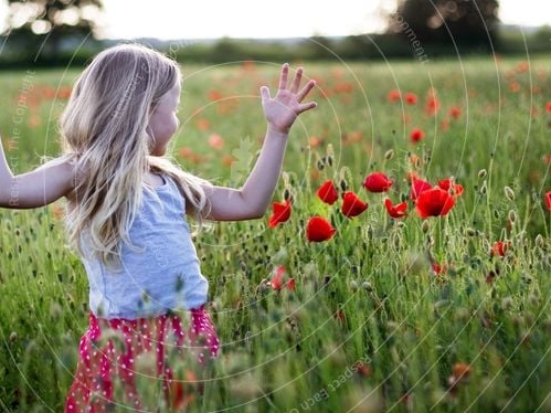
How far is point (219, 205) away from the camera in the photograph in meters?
1.92

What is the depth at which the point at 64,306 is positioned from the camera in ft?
6.96

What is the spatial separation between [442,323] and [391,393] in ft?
0.66

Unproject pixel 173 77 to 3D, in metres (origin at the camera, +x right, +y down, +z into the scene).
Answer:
(-0.23, -0.29, 1.86)

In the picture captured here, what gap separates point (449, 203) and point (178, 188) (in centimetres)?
62

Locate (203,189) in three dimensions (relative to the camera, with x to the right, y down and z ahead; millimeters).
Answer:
(-170, -40, 1949)

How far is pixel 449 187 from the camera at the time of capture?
1.92 metres

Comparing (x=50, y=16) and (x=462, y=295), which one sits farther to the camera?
(x=50, y=16)

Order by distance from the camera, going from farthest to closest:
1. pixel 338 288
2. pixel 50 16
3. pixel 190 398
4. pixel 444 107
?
1. pixel 444 107
2. pixel 50 16
3. pixel 338 288
4. pixel 190 398

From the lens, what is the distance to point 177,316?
6.03 ft

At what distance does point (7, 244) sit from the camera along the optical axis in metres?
2.28

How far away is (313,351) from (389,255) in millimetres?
324

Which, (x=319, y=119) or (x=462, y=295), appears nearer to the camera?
(x=462, y=295)

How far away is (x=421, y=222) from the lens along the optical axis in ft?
6.99

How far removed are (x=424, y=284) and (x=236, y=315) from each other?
455 millimetres

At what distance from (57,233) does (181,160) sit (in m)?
1.17

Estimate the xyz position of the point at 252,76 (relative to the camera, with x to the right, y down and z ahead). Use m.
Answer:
(-0.16, -0.91, 5.80)

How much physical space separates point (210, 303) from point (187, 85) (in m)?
4.18

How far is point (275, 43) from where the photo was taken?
6571 mm

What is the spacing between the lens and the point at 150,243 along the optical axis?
183 centimetres

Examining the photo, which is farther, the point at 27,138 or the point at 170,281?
the point at 27,138

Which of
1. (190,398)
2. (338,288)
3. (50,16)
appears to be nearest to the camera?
(190,398)

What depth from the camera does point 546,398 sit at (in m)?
1.67
